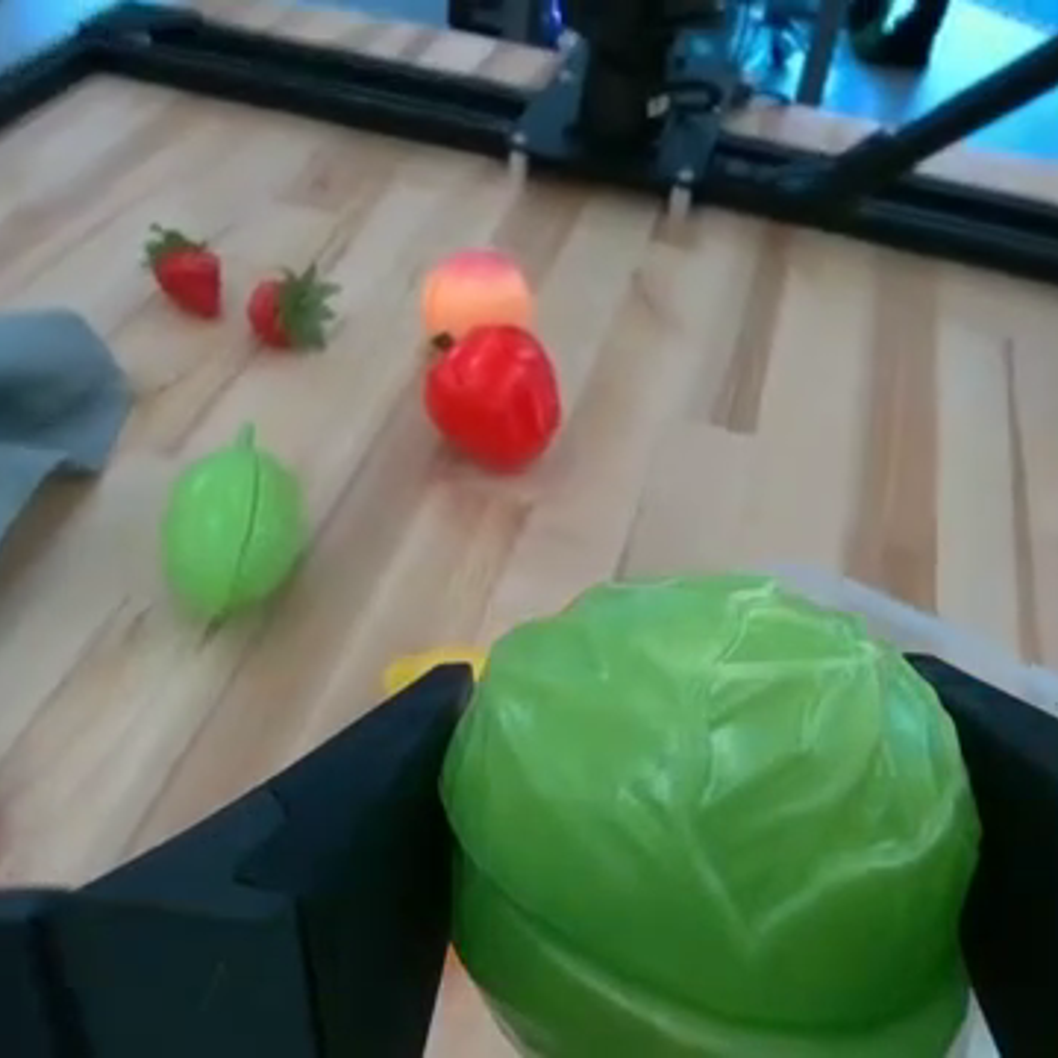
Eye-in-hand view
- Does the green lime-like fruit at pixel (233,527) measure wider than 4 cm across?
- yes
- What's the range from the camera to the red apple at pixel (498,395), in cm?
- about 40 cm
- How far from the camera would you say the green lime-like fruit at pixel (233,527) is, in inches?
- about 13 in
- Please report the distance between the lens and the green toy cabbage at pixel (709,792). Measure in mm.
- about 70 mm
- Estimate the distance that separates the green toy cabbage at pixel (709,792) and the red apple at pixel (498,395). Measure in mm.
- about 340 mm
